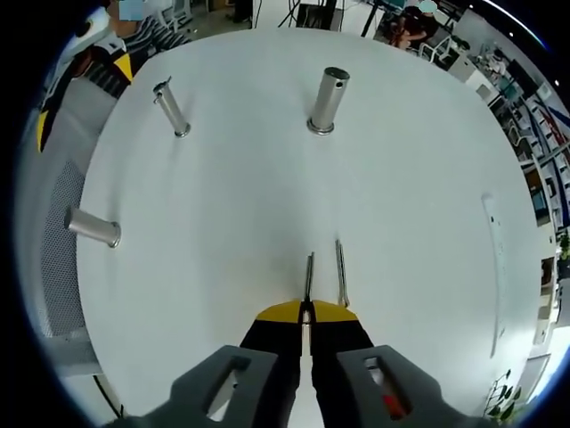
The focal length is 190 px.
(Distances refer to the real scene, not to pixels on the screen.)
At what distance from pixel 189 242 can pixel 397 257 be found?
17.1cm

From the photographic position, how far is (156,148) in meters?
0.146

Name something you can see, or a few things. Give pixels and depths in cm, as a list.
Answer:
- cotter pin (309,275): 13.3 cm

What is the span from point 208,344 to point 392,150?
247 millimetres

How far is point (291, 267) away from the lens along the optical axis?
134 mm

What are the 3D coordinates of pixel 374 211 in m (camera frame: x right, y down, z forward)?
(0.066, -0.006, 0.152)

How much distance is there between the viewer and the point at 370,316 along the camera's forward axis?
0.129 m

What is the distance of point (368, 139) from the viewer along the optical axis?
17.3cm

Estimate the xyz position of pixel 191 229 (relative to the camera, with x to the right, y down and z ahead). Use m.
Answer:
(-0.082, 0.008, 0.132)

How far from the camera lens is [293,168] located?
0.154 metres

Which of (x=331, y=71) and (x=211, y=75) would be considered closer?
(x=331, y=71)

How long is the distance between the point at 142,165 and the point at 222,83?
13.6 centimetres

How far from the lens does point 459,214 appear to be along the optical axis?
0.549 ft

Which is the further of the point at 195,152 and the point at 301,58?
the point at 301,58

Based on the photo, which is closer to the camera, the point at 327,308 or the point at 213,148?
the point at 327,308

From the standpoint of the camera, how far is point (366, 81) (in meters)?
0.208

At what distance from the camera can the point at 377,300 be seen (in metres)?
0.133

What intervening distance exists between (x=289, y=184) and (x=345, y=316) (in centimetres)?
10.5
